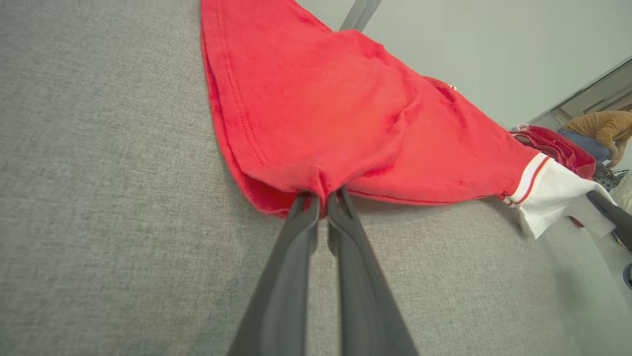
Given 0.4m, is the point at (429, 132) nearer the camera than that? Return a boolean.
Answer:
True
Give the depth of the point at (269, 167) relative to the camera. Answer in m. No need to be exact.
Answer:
The camera is 0.14m from the point at (269, 167).
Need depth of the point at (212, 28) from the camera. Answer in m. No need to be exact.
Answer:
Its depth is about 0.19m.
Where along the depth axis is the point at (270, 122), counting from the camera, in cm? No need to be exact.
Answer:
Close to 17cm.
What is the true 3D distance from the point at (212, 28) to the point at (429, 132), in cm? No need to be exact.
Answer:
My estimate is 24cm.
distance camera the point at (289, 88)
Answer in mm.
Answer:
201mm.
